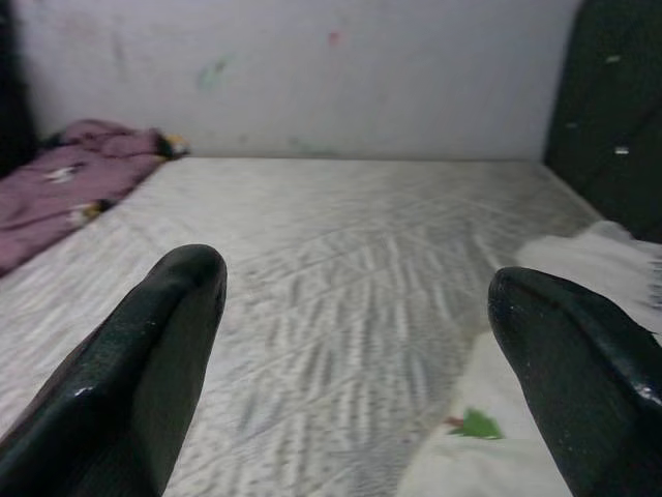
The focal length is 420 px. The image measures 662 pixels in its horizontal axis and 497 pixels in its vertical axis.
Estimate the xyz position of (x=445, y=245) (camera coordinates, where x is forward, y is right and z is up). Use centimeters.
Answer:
(90.8, 23.9, 0.4)

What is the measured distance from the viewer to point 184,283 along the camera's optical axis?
7.9 centimetres

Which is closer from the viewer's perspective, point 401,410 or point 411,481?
point 411,481

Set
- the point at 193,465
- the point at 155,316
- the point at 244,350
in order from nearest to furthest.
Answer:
the point at 155,316 < the point at 193,465 < the point at 244,350

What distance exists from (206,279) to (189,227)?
97.9 cm

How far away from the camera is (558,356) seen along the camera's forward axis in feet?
0.24

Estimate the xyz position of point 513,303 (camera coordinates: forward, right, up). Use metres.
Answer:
(0.092, 0.039, -0.012)

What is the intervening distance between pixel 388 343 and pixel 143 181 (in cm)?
99.3

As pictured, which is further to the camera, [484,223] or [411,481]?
[484,223]

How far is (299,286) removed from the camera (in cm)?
78.6

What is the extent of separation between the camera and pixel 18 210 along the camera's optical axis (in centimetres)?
106.0

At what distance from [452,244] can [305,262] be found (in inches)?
12.62

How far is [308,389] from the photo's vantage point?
1.874 feet

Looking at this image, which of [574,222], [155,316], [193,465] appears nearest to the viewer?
[155,316]

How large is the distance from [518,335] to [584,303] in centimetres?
1.9

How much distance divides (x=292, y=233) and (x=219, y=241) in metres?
0.16

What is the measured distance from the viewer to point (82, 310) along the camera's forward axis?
0.74m

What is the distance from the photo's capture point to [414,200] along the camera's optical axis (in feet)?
3.69

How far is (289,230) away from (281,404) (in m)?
0.50

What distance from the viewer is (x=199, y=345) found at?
0.284 ft

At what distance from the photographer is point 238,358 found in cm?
62.6

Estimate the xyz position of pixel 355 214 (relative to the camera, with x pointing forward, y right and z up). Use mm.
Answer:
(1053, 52, 82)

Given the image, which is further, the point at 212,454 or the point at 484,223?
the point at 484,223
